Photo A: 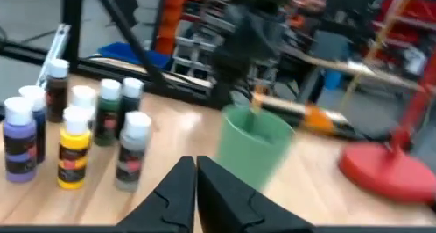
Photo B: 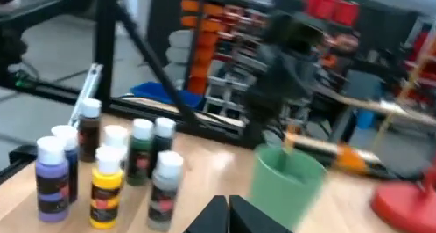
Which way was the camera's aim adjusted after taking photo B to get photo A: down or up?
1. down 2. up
1

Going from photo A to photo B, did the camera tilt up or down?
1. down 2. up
2

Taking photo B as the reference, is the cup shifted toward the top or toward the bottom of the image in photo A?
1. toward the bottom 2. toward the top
2

